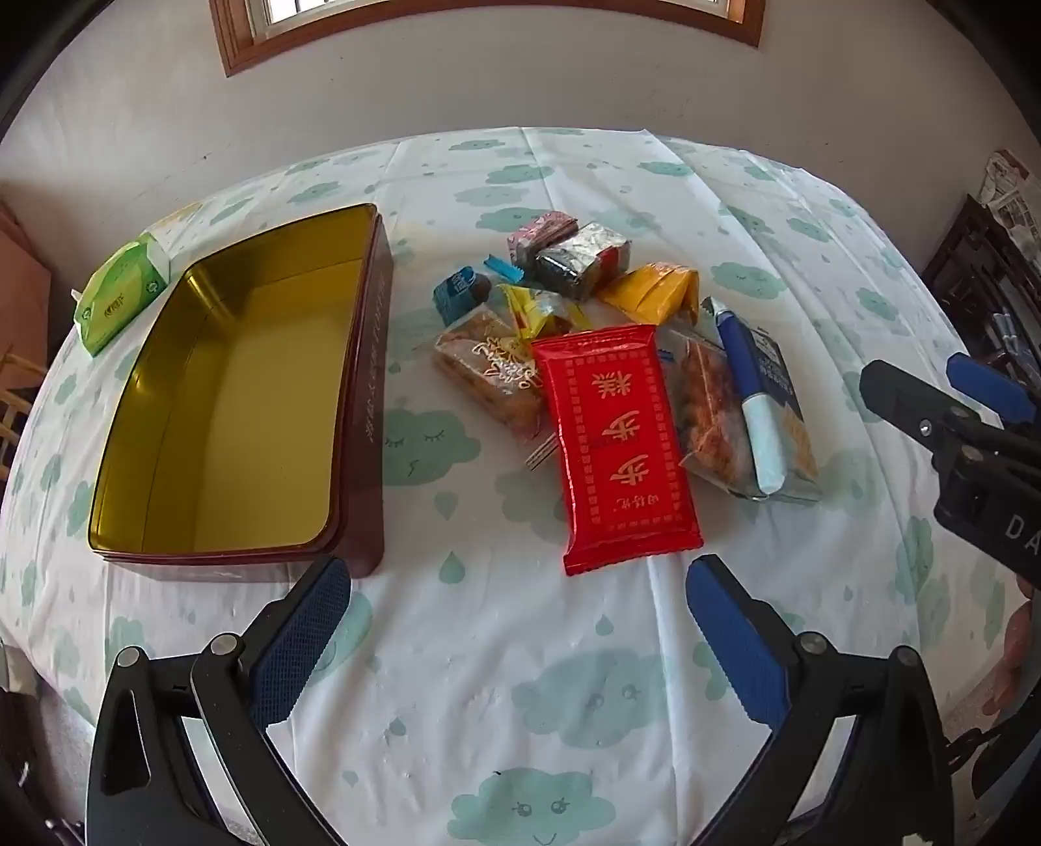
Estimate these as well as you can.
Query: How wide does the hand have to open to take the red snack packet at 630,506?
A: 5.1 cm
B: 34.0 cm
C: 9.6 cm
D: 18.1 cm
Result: A
